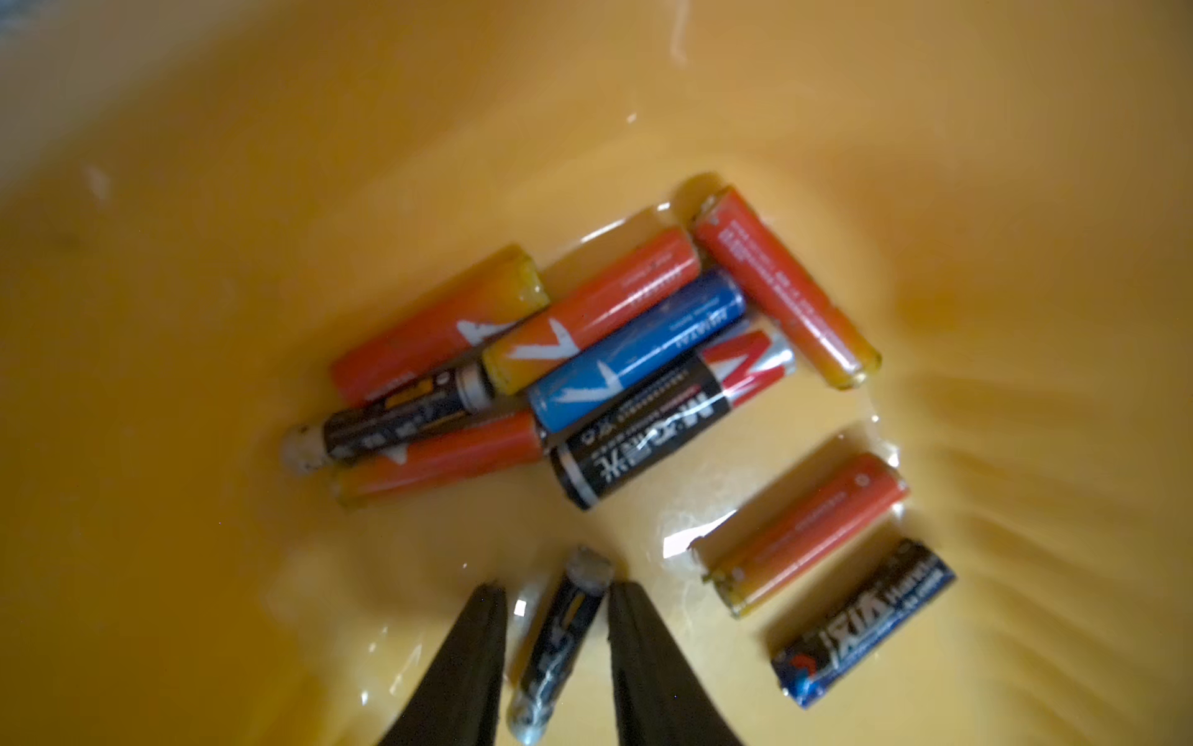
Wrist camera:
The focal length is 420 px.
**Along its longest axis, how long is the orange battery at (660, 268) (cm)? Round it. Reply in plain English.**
Physically, the orange battery at (660, 268) is about 4 cm in length.

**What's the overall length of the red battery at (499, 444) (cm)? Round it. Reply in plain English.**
The real-world length of the red battery at (499, 444) comes to approximately 4 cm.

